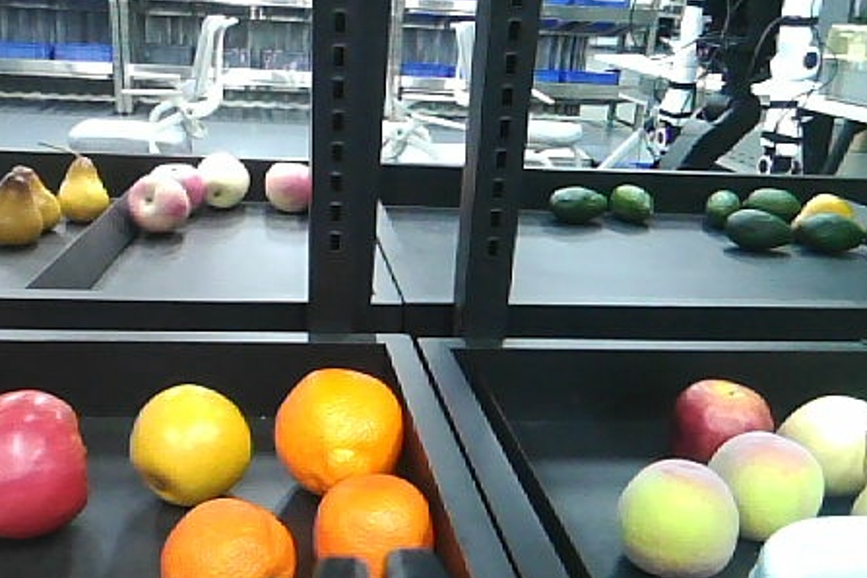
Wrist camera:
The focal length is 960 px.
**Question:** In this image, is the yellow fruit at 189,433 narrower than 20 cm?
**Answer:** Yep.

